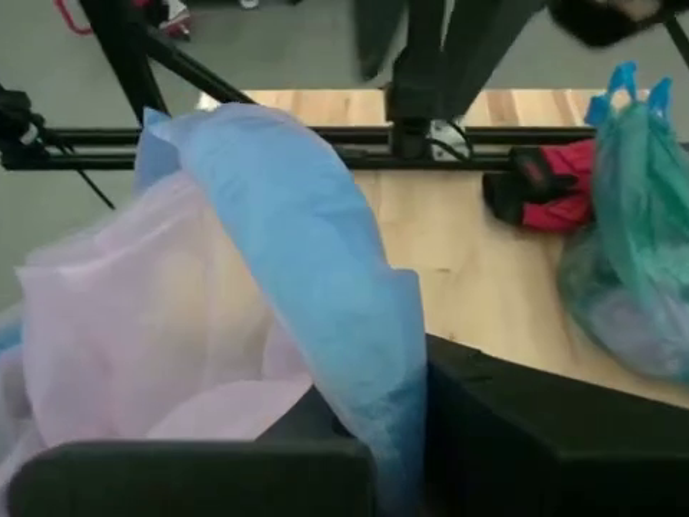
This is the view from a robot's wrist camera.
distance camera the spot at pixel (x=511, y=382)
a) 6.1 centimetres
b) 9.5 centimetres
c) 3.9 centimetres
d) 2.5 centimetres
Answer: a
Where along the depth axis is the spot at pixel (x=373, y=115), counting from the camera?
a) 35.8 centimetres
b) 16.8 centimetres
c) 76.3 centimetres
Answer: c
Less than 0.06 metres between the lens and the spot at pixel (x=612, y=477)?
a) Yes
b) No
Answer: a
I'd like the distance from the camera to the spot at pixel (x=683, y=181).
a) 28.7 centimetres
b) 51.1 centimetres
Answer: b
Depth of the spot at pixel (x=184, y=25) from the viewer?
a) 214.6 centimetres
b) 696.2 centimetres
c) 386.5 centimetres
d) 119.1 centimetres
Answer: a
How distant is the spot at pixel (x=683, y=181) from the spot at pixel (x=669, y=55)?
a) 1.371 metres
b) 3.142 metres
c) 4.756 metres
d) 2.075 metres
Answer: d
